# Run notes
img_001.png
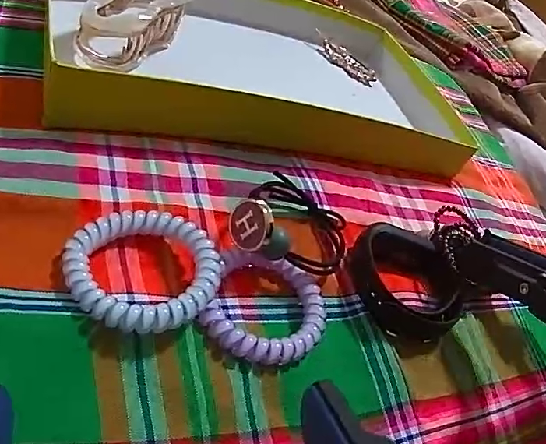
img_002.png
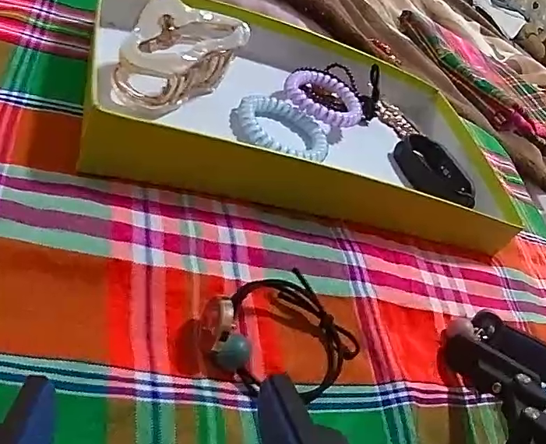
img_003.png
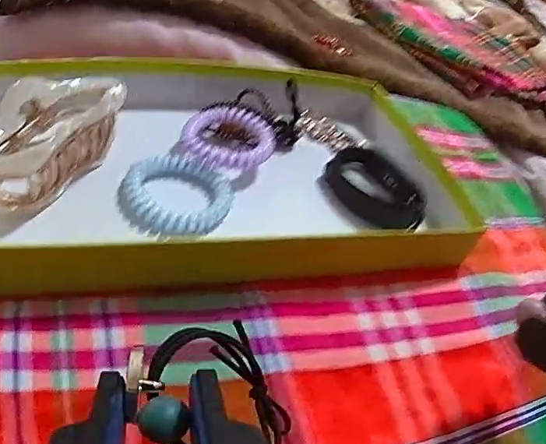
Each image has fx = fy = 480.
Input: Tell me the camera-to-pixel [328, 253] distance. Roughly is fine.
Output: 0.22 meters
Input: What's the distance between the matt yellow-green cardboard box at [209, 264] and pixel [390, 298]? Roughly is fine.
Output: 0.10 meters
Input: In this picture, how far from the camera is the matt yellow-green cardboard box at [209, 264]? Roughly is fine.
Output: 0.20 meters
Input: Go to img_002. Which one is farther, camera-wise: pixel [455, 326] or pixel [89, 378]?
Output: Pixel [455, 326]
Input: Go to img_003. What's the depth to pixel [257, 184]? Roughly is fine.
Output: 0.27 meters
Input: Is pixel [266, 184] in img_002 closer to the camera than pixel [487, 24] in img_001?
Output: Yep
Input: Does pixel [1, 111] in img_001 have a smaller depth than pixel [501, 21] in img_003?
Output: Yep
